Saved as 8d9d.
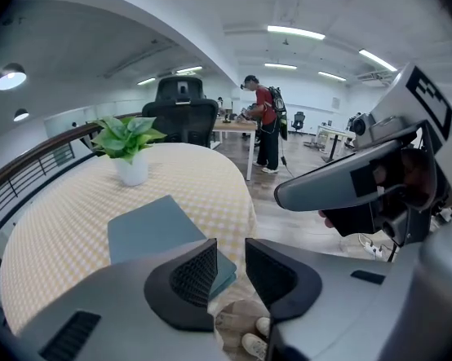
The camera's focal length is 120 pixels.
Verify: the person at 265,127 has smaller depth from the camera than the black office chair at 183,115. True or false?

false

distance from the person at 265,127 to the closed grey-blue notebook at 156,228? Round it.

189 centimetres

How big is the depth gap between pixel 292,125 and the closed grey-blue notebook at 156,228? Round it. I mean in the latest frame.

442 centimetres

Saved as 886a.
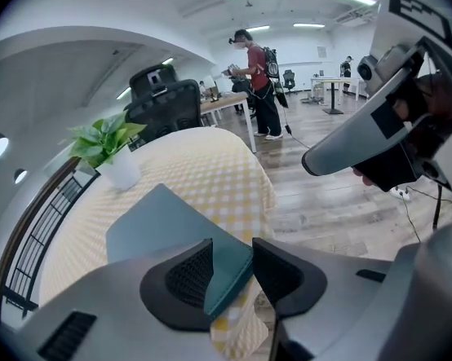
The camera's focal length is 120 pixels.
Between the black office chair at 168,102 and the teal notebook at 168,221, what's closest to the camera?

the teal notebook

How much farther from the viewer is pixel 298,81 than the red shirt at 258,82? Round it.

241 centimetres

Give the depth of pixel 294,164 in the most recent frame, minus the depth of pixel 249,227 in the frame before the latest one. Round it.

104 centimetres

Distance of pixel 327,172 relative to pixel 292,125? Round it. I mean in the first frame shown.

585 centimetres

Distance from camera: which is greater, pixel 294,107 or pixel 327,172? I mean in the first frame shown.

pixel 294,107

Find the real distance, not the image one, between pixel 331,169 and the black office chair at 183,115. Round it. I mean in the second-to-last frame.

88 centimetres

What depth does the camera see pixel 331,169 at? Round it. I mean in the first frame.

6 centimetres

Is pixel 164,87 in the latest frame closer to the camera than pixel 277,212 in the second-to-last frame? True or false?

true

